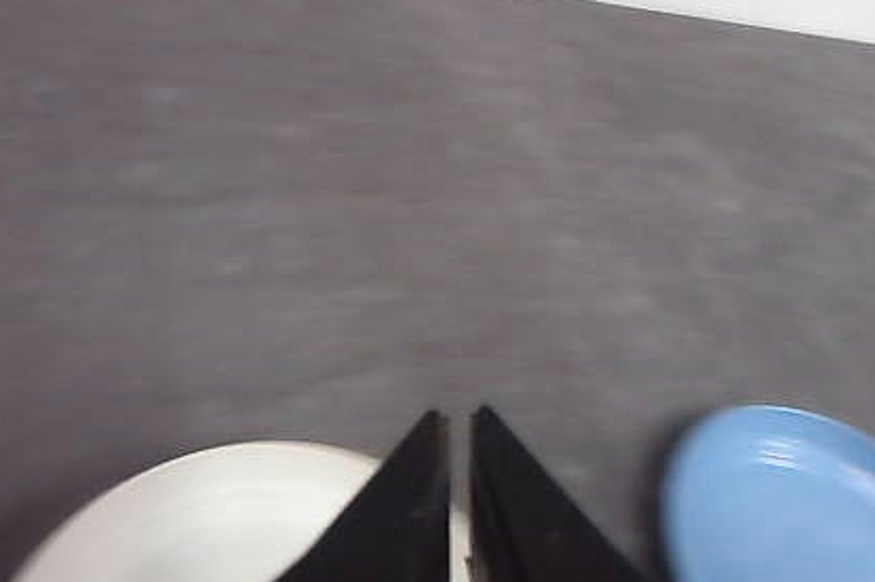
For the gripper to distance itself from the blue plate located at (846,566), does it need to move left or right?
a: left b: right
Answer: a: left
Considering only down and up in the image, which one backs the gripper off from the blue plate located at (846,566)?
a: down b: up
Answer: b: up
